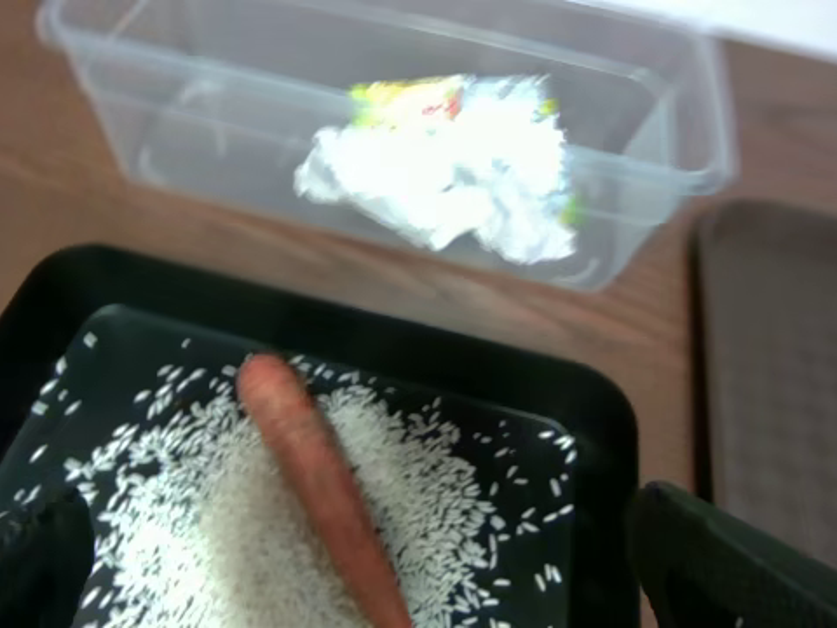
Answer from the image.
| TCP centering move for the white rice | Left: 0.057 m, then down: 0.109 m. |
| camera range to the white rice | 0.234 m. |
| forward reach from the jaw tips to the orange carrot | 0.101 m. |
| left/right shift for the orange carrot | Left: 0.016 m. |
